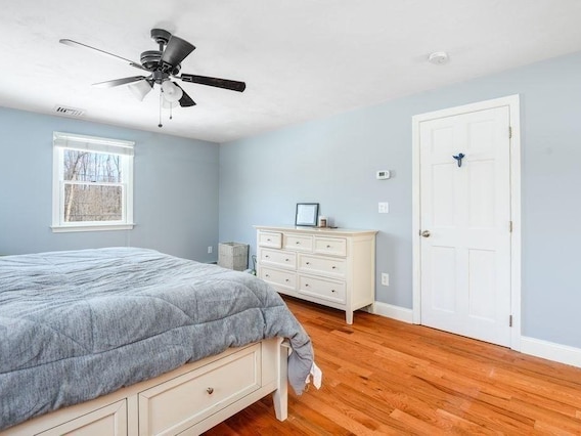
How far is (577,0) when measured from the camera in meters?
1.70

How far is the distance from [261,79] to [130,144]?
266 centimetres

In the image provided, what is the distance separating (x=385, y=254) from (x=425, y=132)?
4.16ft

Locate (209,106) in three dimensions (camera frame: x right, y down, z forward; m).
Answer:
(-0.90, -1.23, 3.66)

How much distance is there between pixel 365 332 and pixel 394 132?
198 centimetres

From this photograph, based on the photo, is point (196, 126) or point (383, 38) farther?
point (196, 126)

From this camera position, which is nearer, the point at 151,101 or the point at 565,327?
the point at 565,327

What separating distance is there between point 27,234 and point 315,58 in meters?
3.83

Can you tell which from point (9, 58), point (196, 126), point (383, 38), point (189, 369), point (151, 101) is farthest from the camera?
point (196, 126)

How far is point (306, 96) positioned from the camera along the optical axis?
326 centimetres

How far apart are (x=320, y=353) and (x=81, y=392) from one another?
1.77m

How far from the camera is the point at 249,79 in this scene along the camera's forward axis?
2.85m

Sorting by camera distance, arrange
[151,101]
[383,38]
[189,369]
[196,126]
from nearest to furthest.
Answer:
[189,369] < [383,38] < [151,101] < [196,126]

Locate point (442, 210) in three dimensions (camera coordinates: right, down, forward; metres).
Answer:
(1.40, -0.07, 2.94)

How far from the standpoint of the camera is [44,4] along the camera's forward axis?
189cm

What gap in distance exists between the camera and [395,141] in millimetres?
3273

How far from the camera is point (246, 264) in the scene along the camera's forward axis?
5158 mm

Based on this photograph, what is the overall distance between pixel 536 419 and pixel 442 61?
2380 millimetres

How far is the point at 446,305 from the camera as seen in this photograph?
292 centimetres

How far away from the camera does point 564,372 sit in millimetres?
2168

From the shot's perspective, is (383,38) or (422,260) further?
(422,260)

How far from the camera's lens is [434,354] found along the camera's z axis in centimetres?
248

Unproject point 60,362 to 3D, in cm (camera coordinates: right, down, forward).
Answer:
(-74, 47, 109)
